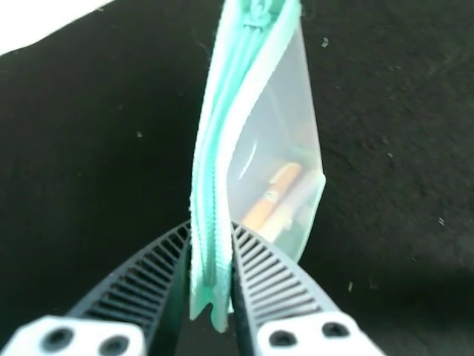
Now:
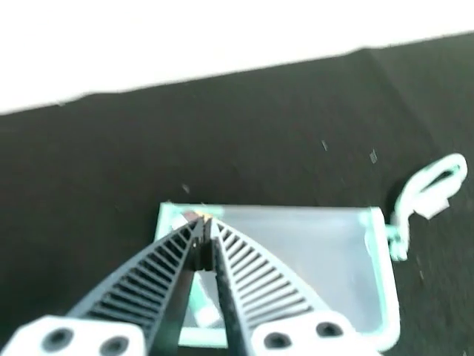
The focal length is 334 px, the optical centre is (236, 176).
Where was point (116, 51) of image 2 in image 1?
out of view
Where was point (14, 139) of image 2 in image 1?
out of view
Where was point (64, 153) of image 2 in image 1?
[6, 124]
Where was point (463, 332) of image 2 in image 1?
[442, 199]
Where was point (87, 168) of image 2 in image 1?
[36, 135]
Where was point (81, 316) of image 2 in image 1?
on the gripper
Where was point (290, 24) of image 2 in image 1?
out of view
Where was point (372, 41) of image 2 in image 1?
out of view
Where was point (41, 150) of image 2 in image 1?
out of view
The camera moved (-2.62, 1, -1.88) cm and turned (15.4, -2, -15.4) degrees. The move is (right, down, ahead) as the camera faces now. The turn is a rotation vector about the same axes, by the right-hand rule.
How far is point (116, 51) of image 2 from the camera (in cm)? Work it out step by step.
Match in image 1: out of view, so can't triangulate
Estimated depth: about 41.2 cm
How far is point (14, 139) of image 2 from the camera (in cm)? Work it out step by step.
Match in image 1: out of view, so can't triangulate
Estimated depth: about 48.3 cm
